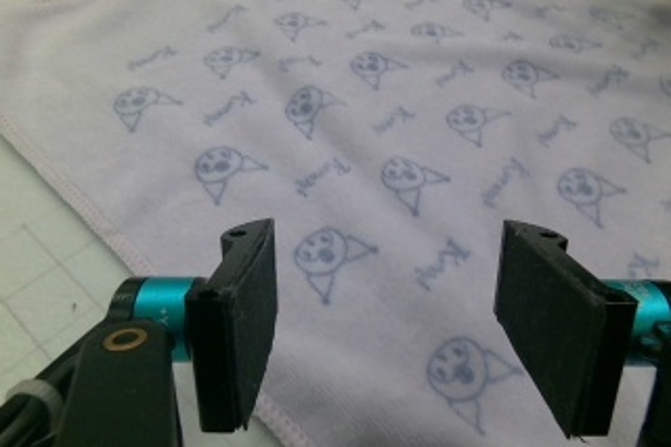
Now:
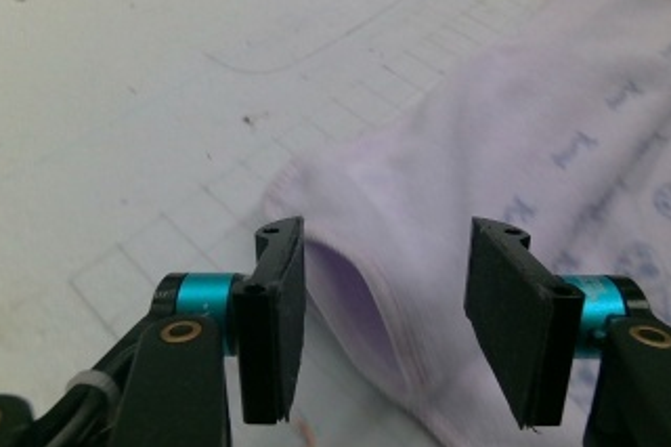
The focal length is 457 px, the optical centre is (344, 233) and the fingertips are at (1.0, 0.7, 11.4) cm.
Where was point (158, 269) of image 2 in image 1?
[7, 283]
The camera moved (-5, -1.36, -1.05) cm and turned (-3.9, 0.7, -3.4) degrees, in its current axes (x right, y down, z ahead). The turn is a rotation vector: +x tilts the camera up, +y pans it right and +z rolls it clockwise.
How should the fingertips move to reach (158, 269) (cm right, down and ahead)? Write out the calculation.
Same point in image 1: (7, 283)
Lens distortion: small
Without the rotation = (7, 283) rotated by (3.9, -0.7, 3.4) degrees = (-2, 232)
Shift in x = -2 − 158 = -160 px
Pixels from centre = -2 − 344 = -346 px
Depth = (focal length × move right − pixels from centre × move ahead) ÷ shift = (457 × (-5) − (-346) × (-1.05)) ÷ (-160) = (-2285 − 363.3) ÷ (-160) = -2648.3 ÷ (-160) = 16.6 cm
Right of the camera = (x − centre x) × depth ÷ focal length = (158 − 344) × 16.6 ÷ 457 = -6.8 cm
Down from the camera = (y − centre y) × depth ÷ focal length = (269 − 233) × 16.6 ÷ 457 = 1.3 cm
Offset = (right, down, depth) − fingertips = (-6.8, 1.3, 16.6) − (1.0, 0.7, 11.4) = (-7.8, 0.6, 5.2) cm
Between the fingers? no
